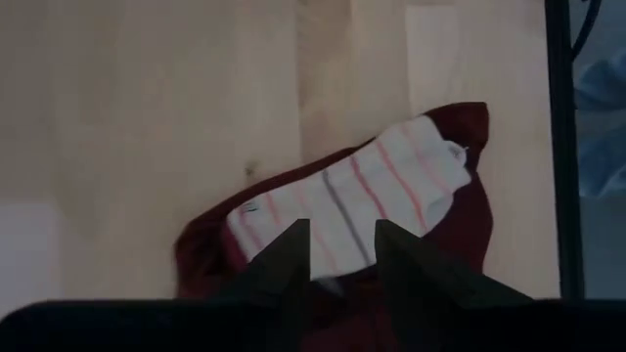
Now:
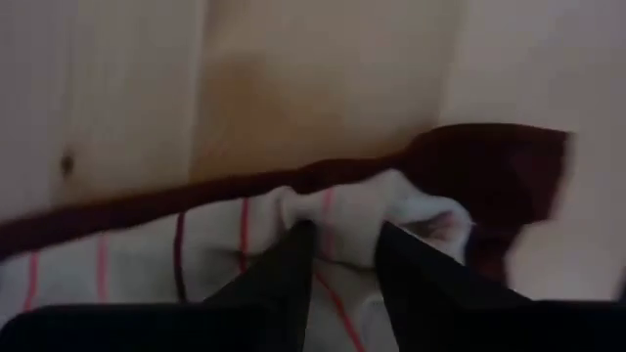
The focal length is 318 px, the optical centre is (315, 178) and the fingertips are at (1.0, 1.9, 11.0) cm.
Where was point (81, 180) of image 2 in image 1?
[255, 178]
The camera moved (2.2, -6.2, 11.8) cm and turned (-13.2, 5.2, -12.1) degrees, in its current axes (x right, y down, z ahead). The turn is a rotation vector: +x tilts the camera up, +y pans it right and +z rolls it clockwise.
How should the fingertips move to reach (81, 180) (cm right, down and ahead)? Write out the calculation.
Match in image 1: (255, 178)
Lens distortion: small
Corrected for the turn = (255, 178) rotated by (13.2, -5.2, 12.1) degrees = (232, 86)
Shift in x = 232 - 81 = 151 px
Pixels from centre = 232 - 315 = -83 px
Depth = (focal length * move right - pixels from centre * move ahead) / shift = (318 * 2.2 - (-83) * 11.8) / 151 = (699.6 - (-979.4)) / 151 = 1679 / 151 = 11.1 cm
Right of the camera = (x - centre x) * depth / focal length = (81 - 315) * 11.1 / 318 = -8.2 cm
Down from the camera = (y - centre y) * depth / focal length = (180 - 178) * 11.1 / 318 = 0.1 cm
Offset = (right, down, depth) - fingertips = (-8.2, 0.1, 11.1) - (1.0, 1.9, 11.0) = (-9.2, -1.8, 0.1) cm
If I closed now, would that point be between the fingertips? no
